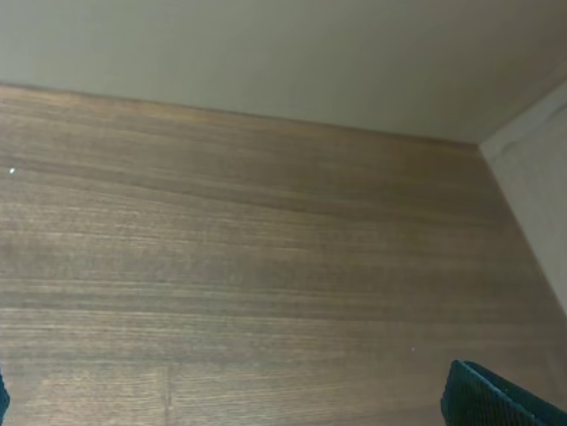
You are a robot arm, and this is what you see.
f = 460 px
I'd like to know which is nearer the camera: pixel (350, 278) or pixel (94, 337). Answer: Pixel (94, 337)
I'd like to know which is nearer the camera: pixel (417, 349) or pixel (489, 166). Answer: Pixel (417, 349)
I'd like to know which is nearer the camera: pixel (268, 95) or pixel (70, 56). Answer: Pixel (70, 56)
Say whether pixel (525, 203) is located less than 200 cm from the camera that shot this. (yes/no) Answer: Yes
Can you measure pixel (417, 349) to pixel (70, 56)? No need to be exact. Answer: 44 cm
